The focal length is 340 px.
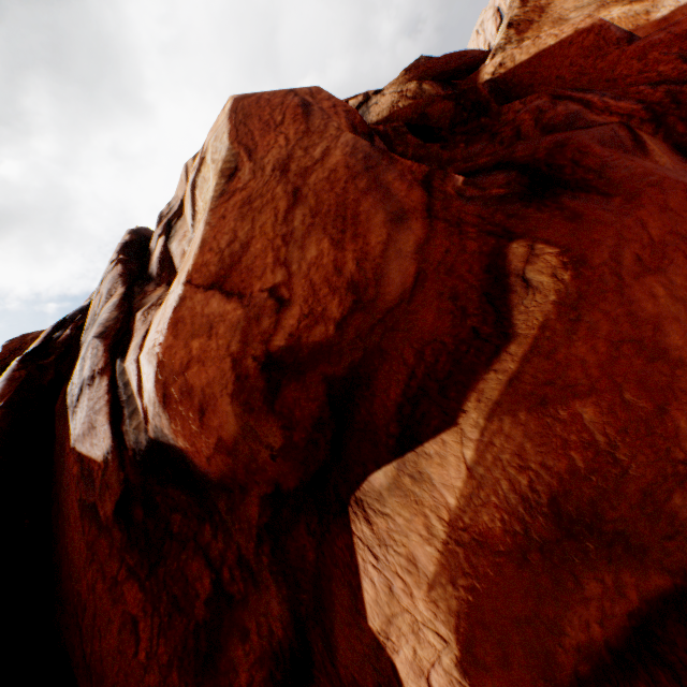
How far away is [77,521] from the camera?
3873mm

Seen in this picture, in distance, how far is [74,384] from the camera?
4.43 meters

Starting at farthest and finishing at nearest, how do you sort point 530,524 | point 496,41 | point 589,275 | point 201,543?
1. point 496,41
2. point 201,543
3. point 589,275
4. point 530,524

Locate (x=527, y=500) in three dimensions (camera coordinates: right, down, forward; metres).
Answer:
(1.01, 0.86, 1.89)

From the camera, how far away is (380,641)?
7.15 ft

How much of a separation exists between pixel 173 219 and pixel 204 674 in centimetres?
611

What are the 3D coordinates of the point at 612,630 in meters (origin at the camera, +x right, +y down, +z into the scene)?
(1.26, 1.34, 1.60)

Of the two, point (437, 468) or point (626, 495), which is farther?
point (437, 468)

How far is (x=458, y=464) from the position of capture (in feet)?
6.89

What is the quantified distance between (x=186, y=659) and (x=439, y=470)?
10.3 feet

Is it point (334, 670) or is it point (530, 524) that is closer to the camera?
point (530, 524)

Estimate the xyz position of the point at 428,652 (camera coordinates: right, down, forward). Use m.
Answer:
(0.47, 1.68, 1.88)

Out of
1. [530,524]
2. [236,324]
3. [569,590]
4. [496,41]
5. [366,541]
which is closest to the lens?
[569,590]

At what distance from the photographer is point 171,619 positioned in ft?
10.8

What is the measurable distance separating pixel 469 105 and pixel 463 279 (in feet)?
17.2

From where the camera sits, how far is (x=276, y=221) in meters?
3.32

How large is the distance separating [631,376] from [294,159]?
3.40 metres

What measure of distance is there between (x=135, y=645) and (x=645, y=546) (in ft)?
14.2

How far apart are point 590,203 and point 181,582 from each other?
4.71 metres

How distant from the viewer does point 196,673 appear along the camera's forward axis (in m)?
3.15

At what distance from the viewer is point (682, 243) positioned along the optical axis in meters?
2.03

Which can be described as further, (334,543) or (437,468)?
(334,543)

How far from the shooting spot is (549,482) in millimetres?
1880
